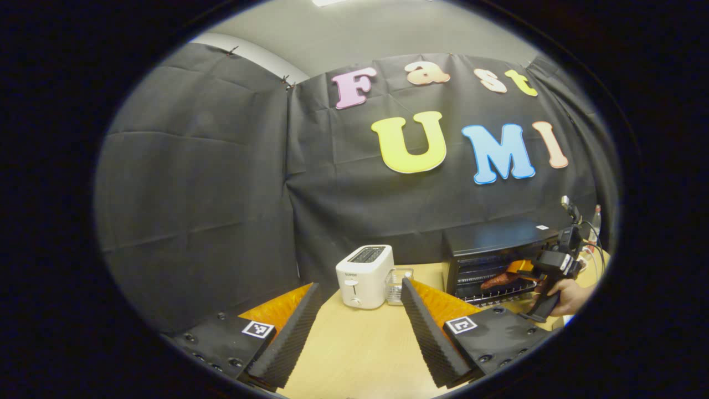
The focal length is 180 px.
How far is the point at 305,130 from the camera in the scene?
38.15 inches

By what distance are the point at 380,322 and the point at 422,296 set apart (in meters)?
0.42

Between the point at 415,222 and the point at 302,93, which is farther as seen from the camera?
the point at 302,93

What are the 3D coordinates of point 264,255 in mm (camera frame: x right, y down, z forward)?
(-390, 265, 660)

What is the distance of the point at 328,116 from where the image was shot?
95.5cm

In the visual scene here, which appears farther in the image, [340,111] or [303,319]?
[340,111]

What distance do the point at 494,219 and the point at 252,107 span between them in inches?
57.02

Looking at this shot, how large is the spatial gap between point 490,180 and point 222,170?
3.843ft

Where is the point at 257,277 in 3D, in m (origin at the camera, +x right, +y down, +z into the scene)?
(-0.406, 0.360, 0.598)

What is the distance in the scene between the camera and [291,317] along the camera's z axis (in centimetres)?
8.4

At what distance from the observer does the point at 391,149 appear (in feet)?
2.63

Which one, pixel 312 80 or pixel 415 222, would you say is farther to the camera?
pixel 312 80

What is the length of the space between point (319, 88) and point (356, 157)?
0.72 m

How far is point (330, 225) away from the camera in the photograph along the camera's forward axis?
34.94 inches

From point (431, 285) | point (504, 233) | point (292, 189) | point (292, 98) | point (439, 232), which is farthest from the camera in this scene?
point (292, 98)

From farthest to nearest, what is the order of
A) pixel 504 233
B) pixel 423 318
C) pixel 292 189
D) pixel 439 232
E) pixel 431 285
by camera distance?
pixel 292 189 > pixel 439 232 > pixel 431 285 > pixel 504 233 > pixel 423 318

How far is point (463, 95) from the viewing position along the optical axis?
677mm

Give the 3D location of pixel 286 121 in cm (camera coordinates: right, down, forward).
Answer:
(-44.9, -59.5, 98.4)

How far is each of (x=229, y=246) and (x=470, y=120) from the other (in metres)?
1.26

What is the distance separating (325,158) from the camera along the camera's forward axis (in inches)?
35.48

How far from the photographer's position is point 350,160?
0.86 m

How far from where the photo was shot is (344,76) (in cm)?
98.5

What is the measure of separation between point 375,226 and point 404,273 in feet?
1.09
